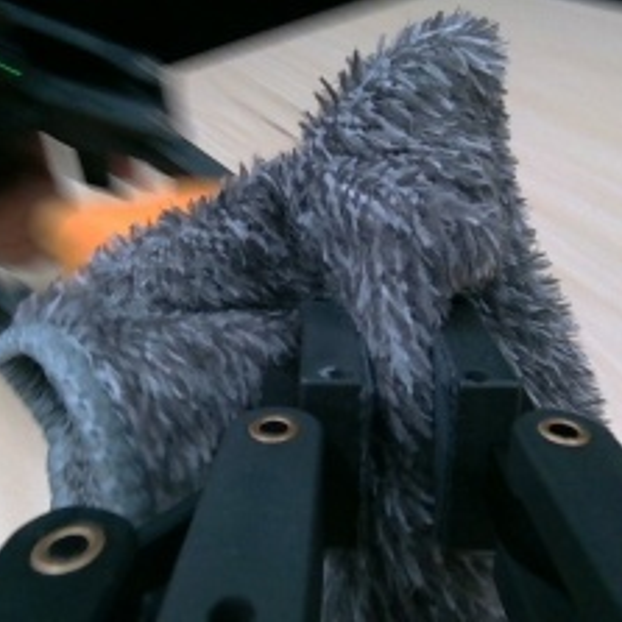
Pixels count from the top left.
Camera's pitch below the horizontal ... 42°
